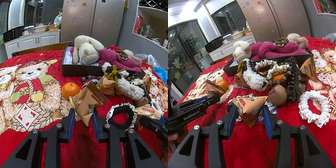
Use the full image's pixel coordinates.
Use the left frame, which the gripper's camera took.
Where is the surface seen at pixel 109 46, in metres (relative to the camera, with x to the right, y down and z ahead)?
(0.424, -0.625, 1.175)

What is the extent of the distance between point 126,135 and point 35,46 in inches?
69.74

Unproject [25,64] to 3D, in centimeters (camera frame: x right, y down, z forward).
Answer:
(-23.4, -8.3, 25.2)

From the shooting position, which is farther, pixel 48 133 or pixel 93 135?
pixel 93 135

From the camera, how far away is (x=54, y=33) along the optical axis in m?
1.21

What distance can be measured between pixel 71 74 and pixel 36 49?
43.2 cm

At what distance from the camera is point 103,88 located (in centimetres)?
16.6

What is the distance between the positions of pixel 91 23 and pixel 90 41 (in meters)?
0.99

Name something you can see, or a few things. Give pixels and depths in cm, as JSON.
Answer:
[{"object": "box", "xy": [84, 70], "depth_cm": 21.6}, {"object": "red cloth", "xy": [53, 55], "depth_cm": 32.3}, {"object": "tan snack packet", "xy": [88, 102], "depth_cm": 10.1}]

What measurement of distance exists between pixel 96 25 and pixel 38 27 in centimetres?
110.4

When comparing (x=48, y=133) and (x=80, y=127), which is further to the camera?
(x=80, y=127)

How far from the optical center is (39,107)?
0.459 ft

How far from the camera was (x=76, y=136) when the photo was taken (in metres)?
0.11

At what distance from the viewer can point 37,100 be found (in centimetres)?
15.0

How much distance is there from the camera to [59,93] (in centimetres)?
17.4

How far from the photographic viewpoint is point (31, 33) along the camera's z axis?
1091 millimetres

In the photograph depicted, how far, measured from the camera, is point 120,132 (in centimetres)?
6.5
